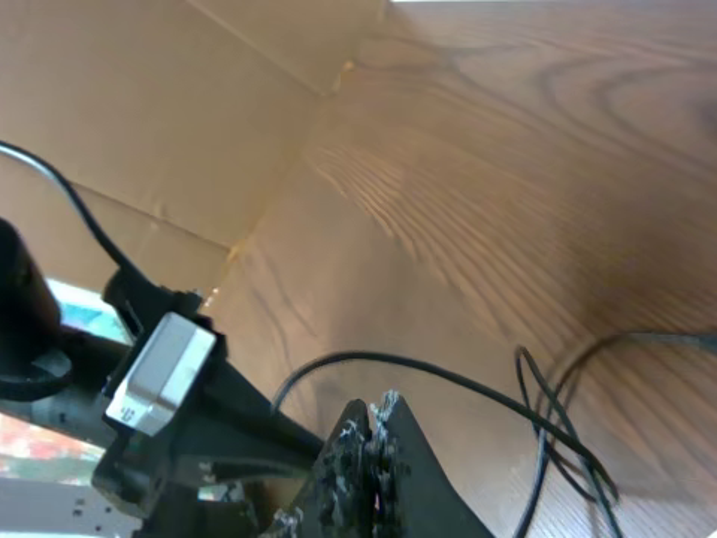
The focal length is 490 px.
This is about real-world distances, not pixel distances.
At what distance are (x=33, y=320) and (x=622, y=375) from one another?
0.383 m

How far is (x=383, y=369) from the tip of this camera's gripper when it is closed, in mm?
481

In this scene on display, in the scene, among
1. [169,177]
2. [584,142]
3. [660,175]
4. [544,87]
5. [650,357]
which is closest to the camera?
[650,357]

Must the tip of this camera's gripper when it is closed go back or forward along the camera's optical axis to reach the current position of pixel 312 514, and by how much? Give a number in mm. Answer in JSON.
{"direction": "back", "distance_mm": 36}

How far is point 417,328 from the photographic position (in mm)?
549

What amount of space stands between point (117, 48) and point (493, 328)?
0.774 metres

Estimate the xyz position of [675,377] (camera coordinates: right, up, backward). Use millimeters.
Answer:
(222, -76, -335)

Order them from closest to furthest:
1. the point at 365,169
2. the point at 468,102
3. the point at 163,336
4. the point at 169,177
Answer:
1. the point at 163,336
2. the point at 468,102
3. the point at 365,169
4. the point at 169,177

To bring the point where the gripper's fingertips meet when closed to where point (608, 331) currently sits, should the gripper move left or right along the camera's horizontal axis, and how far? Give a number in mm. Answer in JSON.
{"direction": "right", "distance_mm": 198}

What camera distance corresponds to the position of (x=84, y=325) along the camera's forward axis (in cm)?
102.1

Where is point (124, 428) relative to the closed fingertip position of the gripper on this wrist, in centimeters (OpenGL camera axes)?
(-11.3, -4.3, -13.9)

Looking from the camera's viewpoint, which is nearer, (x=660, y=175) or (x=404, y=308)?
(x=660, y=175)

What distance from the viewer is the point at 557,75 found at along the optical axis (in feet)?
1.722

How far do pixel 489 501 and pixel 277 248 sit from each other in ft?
2.024

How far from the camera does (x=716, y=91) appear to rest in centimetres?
38.5

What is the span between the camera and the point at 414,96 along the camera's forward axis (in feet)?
2.422

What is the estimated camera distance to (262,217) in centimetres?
103.1

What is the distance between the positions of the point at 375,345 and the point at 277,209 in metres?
0.478

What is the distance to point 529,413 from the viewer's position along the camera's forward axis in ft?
1.328

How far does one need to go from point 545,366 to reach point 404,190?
0.333 m

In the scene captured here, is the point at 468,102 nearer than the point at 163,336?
No

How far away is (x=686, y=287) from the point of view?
351 millimetres

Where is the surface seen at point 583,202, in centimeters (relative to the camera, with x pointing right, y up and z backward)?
(20.7, 6.1, -44.3)

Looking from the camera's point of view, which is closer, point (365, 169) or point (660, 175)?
point (660, 175)

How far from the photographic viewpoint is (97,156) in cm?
88.4

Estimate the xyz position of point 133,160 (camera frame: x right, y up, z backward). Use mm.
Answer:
(-422, 204, -909)

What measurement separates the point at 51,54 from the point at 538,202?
2.630 feet
